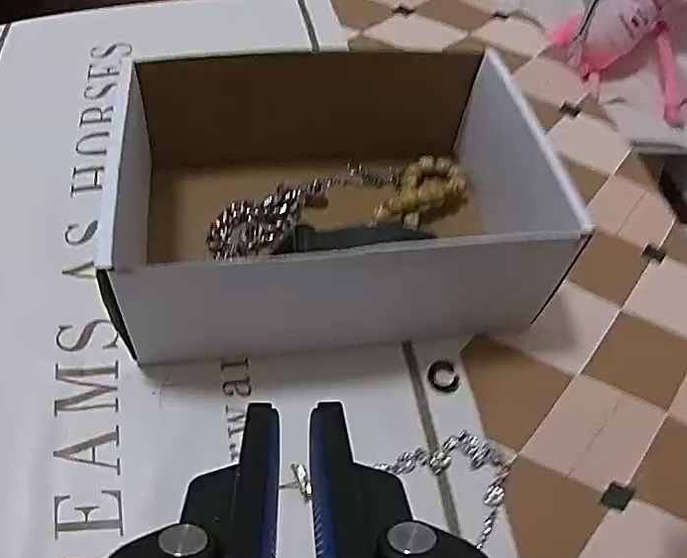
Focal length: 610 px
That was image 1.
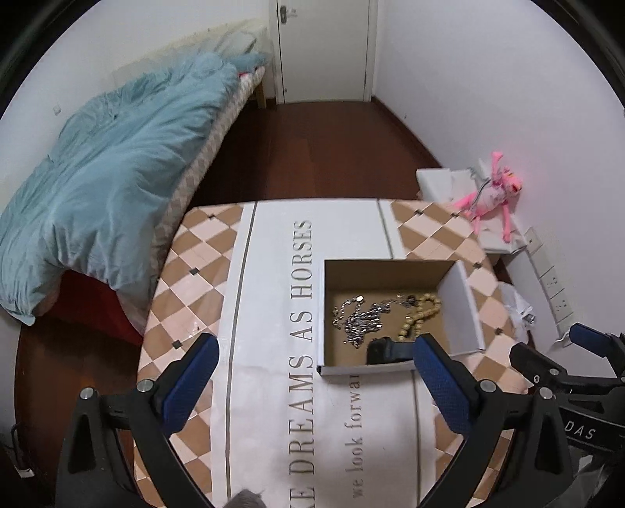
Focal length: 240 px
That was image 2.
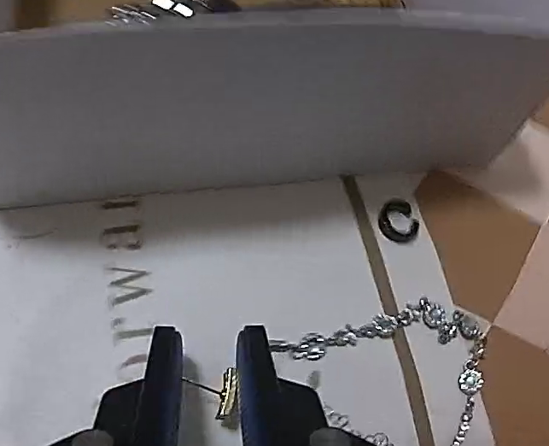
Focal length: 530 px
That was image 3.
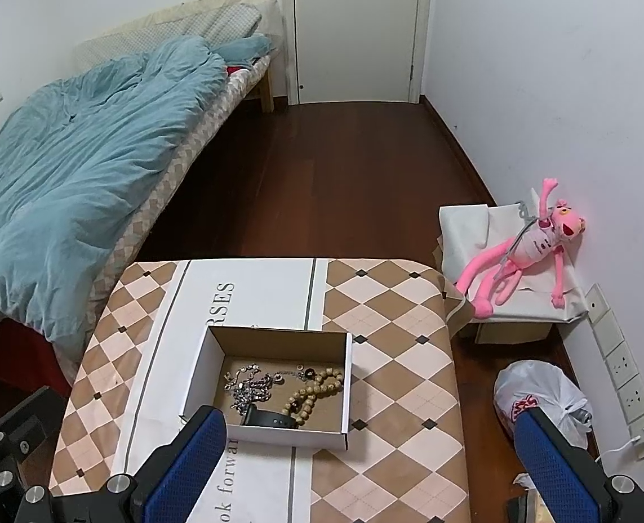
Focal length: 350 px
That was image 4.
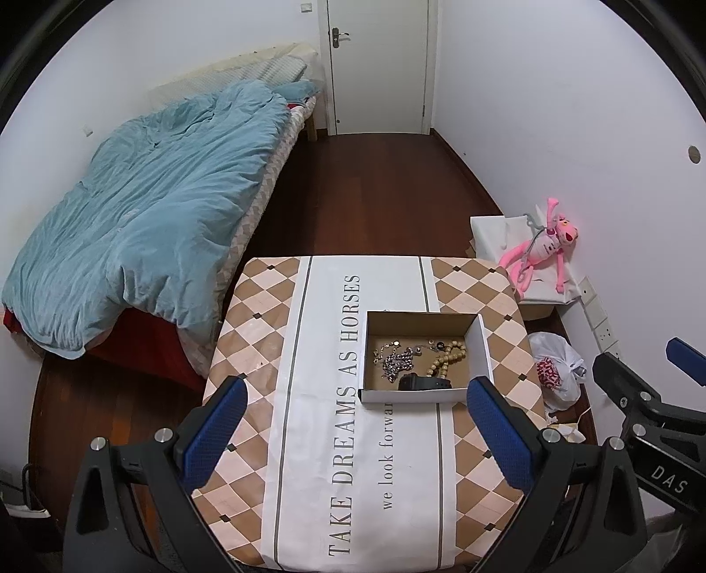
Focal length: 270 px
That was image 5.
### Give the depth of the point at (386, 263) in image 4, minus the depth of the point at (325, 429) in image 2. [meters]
0.331

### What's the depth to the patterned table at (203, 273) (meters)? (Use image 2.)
0.347

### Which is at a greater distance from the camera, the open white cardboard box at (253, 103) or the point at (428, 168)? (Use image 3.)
point at (428, 168)

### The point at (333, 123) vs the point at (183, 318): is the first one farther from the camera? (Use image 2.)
yes

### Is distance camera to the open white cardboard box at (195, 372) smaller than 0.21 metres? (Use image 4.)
no

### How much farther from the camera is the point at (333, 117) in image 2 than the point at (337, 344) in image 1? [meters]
1.444

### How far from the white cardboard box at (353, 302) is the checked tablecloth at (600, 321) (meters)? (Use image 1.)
0.138

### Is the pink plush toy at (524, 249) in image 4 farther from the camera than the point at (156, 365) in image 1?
yes

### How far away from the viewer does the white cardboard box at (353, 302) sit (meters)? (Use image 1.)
0.230

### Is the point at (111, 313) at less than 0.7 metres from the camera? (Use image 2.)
yes

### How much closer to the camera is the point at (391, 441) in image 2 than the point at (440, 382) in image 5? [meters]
0.129

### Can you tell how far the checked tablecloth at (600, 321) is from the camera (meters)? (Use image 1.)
0.287

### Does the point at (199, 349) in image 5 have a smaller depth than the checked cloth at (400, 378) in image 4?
no

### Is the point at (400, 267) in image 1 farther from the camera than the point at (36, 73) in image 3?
yes

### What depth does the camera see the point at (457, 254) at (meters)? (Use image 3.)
0.171

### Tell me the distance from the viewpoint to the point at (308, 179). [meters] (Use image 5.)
1.638

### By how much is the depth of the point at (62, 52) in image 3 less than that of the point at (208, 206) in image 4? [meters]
1.417

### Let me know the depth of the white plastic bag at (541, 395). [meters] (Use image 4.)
0.631

